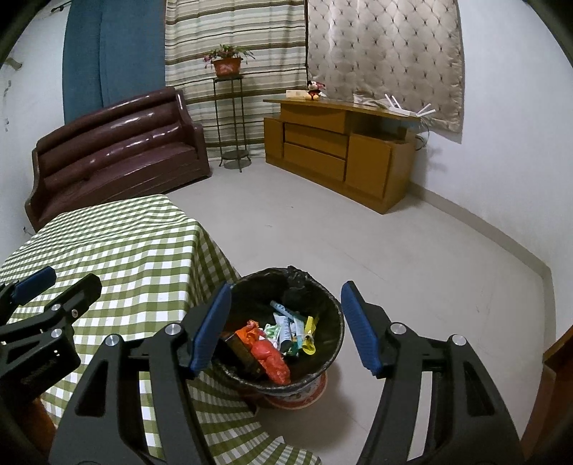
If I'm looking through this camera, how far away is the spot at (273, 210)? Roughly 147.2 centimeters.
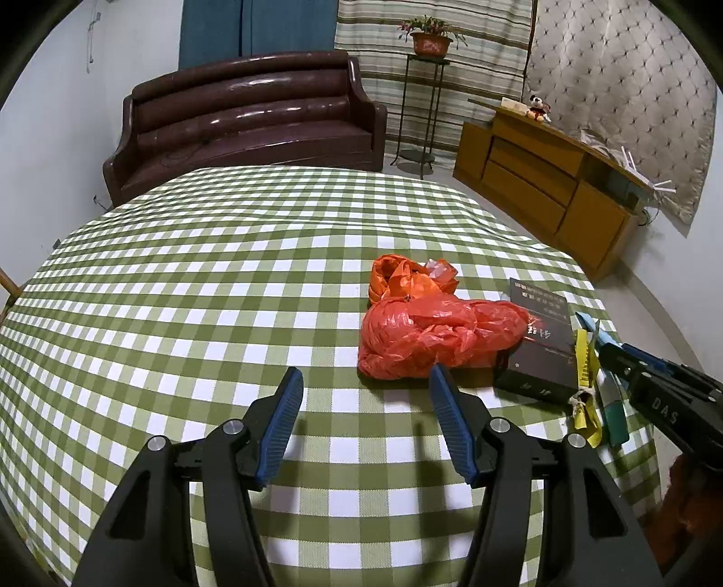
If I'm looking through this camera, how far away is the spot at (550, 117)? Roughly 133.5 centimeters.
